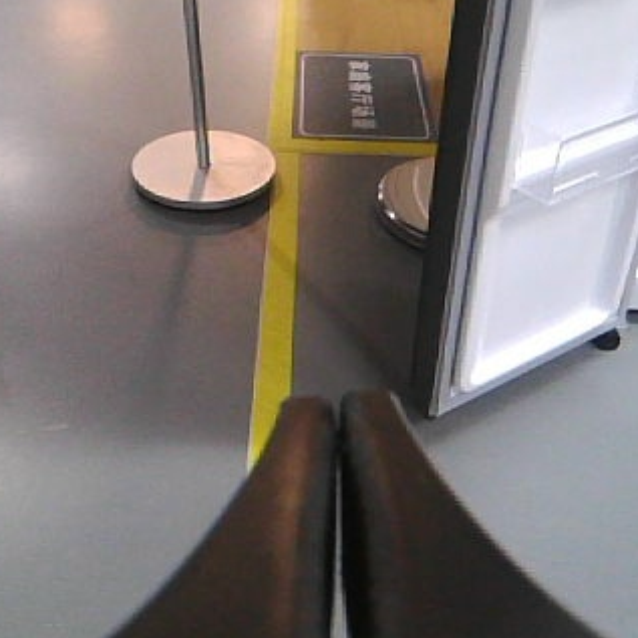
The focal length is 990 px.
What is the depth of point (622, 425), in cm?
138.1
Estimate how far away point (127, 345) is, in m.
1.486
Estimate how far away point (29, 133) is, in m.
2.015
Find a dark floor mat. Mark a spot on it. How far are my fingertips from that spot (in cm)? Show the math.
Where the fingertips would meet: pixel (335, 459), depth ~ 12.0 cm
Dark floor mat: pixel (363, 97), depth ~ 222.4 cm
Ahead = object depth - fingertip depth = 222.4 - 12.0 = 210.4 cm
Right of the fingertips ~ 6.6 cm
Down from the fingertips ~ -28.6 cm
Total distance = sqrt(ahead**2 + right**2 + down**2) = sqrt(210.4**2 + 6.6**2 + (-28.6)**2) = 212.4 cm
